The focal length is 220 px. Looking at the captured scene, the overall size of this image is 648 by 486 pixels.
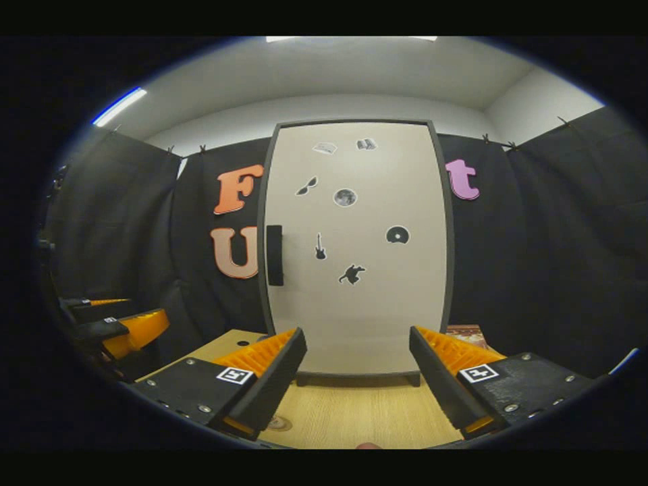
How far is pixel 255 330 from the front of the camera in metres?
0.824

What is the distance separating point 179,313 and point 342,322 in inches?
38.15

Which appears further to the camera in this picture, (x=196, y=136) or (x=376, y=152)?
(x=196, y=136)

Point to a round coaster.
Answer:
(279,422)

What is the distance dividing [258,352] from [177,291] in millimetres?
1027

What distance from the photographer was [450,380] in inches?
2.46

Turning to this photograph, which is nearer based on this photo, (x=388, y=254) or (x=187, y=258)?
(x=388, y=254)

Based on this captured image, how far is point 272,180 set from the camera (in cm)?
33.0

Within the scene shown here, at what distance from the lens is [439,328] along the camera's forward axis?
0.277 metres

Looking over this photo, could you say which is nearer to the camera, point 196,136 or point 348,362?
point 348,362

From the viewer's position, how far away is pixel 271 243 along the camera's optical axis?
1.043 ft

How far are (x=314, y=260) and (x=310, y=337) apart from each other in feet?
0.454

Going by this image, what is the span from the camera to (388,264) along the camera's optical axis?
0.297 meters

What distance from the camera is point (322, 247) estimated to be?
1.022ft

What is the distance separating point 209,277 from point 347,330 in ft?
2.624

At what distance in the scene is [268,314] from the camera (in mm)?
317

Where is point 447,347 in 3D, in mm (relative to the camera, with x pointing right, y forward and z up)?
(68, 95, -69)

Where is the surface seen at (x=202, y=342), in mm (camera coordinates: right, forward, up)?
(-632, 847, -547)
